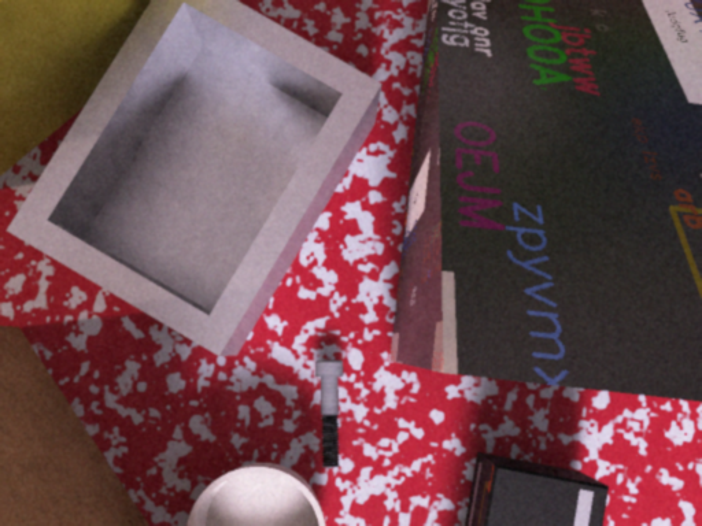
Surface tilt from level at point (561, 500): 0°
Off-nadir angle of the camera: 6°
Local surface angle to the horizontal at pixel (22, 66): 90°
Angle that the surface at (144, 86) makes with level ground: 90°
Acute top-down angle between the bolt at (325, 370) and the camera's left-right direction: 89°
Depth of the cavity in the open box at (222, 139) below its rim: 3.2 cm
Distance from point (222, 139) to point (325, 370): 7.1 cm
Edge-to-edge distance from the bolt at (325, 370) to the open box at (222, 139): 2.0 cm
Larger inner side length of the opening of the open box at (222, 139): 6.3 cm
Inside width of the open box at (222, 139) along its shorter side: 4.5 cm
